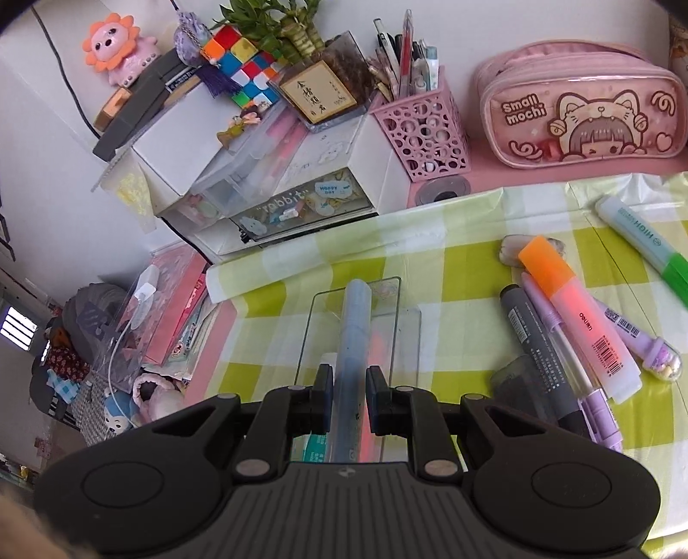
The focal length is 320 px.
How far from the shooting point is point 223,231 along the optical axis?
0.358 metres

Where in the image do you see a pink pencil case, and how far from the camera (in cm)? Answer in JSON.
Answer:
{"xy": [581, 112], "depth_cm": 17.2}

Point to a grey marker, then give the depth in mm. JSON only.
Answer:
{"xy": [542, 353], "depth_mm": 155}

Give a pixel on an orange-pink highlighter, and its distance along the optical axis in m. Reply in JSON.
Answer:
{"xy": [576, 318], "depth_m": 0.150}

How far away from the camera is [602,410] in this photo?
0.122 meters

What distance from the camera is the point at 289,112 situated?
278mm

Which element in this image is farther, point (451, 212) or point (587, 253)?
point (451, 212)

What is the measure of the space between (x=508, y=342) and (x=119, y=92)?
1.263ft

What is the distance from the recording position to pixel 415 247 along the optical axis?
272mm

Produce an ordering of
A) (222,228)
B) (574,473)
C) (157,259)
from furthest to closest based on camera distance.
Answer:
(157,259), (222,228), (574,473)

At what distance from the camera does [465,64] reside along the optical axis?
0.241 metres

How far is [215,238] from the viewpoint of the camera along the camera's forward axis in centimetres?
36.0

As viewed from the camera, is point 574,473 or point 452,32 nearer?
point 574,473

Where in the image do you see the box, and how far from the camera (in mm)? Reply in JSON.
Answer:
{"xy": [409, 327], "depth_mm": 234}

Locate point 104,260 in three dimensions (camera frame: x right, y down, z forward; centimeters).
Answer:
(-76.4, -12.0, 80.1)

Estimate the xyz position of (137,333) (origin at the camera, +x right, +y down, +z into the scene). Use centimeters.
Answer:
(-37.3, 6.2, 48.4)

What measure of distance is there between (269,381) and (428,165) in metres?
0.264

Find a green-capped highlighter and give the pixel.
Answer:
(645,245)

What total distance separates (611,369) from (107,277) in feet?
4.145

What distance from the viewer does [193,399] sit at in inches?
12.74

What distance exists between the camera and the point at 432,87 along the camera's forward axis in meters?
0.224

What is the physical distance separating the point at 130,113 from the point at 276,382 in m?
0.284
